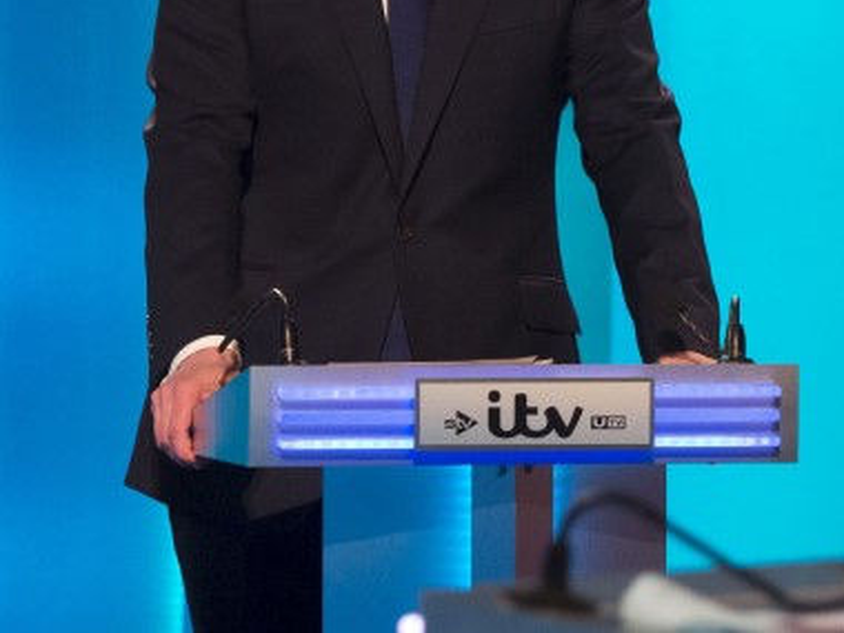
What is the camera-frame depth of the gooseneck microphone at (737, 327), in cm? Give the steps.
Opposite edges: (732, 295), (746, 364)
Real size across the view ~ 7.5 cm
Size in pixels = sqrt((746 - 732)**2 + (364 - 295)**2) = 70 px
Focal length ~ 5060 px
Depth = focal length * real size / size in pixels = 5060 * 7.5 / 70 = 542.1 cm
